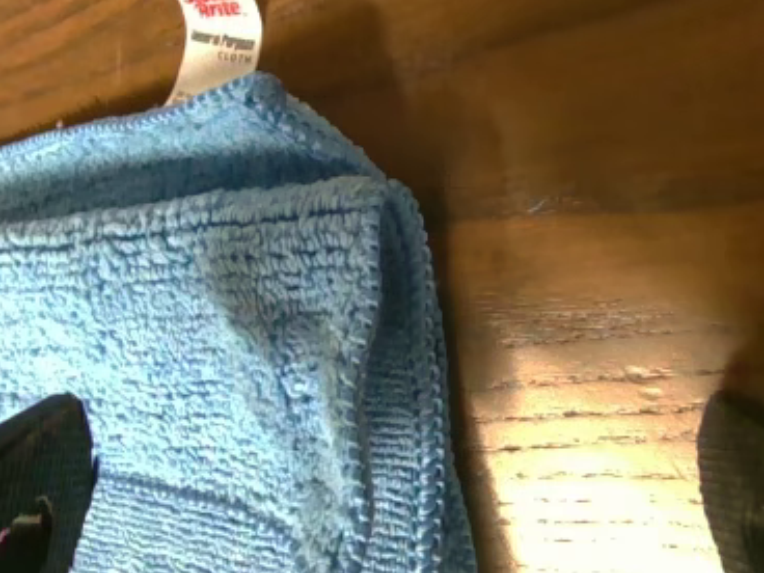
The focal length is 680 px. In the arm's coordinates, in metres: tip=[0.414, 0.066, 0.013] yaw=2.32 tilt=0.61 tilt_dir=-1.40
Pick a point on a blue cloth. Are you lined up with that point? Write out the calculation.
Blue cloth: at (158, 262)
Going straight down, the gripper lands at: (435, 406)
Gap right in the picture ≈ -0.049 m
Gap up in the picture ≈ 0.021 m
Picture right, in the arm's axes = (cos(yaw), sin(yaw)) = (cos(2.32), sin(2.32)) = (-0.681, 0.732)
Picture up, in the arm's axes = (-sin(yaw), cos(yaw)) = (-0.732, -0.681)
Move = gap right × picture right + gap up × picture up = -0.049 × (-0.681, 0.732) + 0.021 × (-0.732, -0.681) = (0.018, -0.050) m
New position = tip + move = (0.414, 0.066) + (0.018, -0.050) = (0.432, 0.016) m
Distance to move = √(0.018² + (-0.050)²) = 0.053 m
Lined up (within 0.02 m)? 0.053 ≥ 0.02, so no
